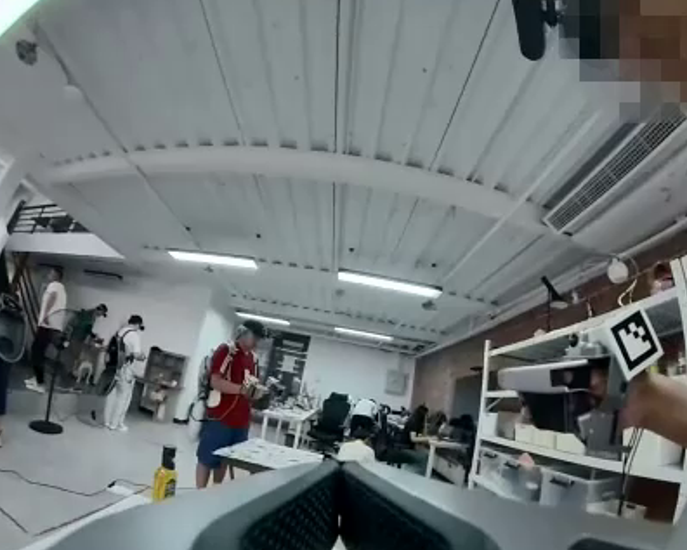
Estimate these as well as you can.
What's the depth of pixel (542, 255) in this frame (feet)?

8.4 feet.

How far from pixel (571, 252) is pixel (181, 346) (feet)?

19.4 feet.

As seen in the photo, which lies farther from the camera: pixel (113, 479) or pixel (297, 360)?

Pixel (297, 360).

